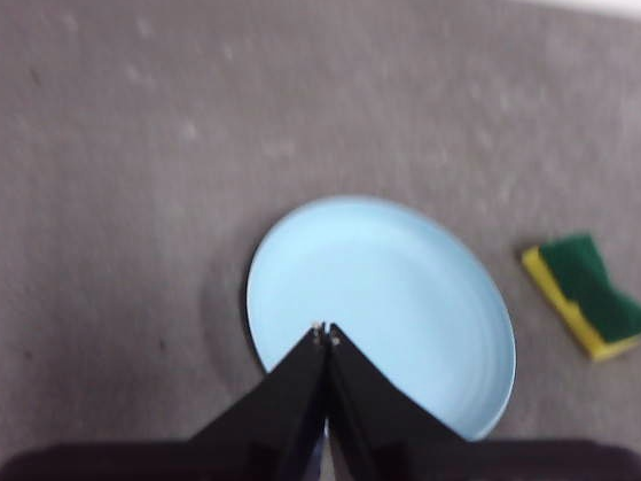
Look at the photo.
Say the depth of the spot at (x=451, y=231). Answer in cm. About 47.6 centimeters.
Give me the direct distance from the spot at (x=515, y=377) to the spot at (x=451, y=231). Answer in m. About 0.139 meters.
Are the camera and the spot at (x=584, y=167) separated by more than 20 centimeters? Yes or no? Yes.
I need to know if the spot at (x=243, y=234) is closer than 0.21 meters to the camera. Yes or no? No.
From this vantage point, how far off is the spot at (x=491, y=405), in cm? About 37.1 centimeters.
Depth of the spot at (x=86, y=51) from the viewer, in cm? About 46.4 centimeters.
